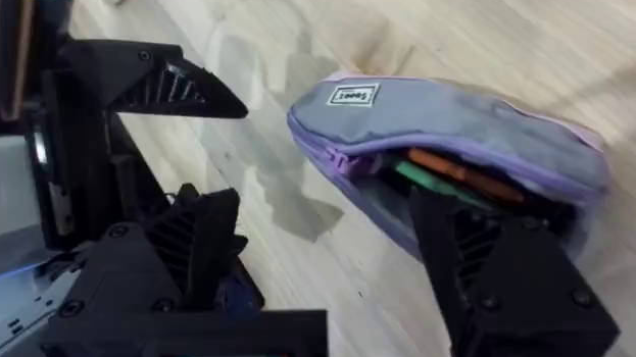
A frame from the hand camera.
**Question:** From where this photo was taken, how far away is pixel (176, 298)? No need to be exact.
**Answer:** 12 cm

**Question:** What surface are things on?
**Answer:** They are on a light wooden surface.

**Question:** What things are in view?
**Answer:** A pencil case, pens and black robot grippers

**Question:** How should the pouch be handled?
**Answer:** Grip its fabric gently and keep it level so nothing falls out of the open zip.

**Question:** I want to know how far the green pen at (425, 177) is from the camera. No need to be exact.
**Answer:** 25 cm

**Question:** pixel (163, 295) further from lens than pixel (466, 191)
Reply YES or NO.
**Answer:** NO

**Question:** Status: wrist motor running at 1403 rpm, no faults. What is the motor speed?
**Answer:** 1403 rpm

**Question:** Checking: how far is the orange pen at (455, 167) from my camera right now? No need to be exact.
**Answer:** 25 cm

